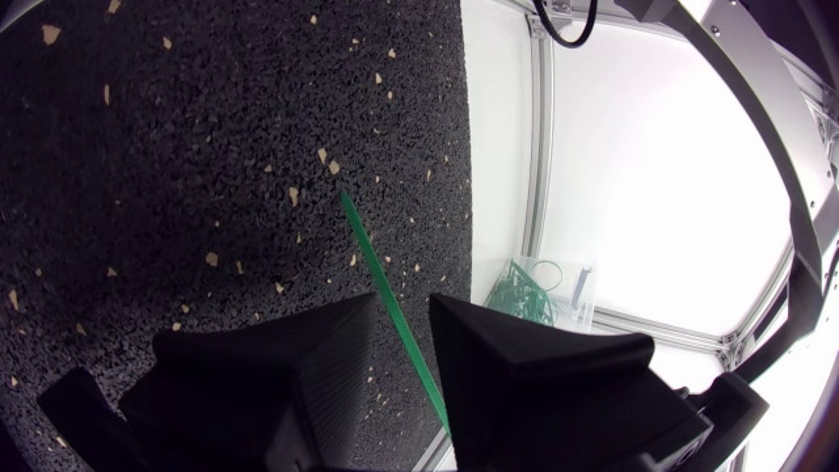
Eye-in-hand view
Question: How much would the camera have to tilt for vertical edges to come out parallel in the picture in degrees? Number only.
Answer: 28

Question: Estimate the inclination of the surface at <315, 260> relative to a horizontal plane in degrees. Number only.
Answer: 0

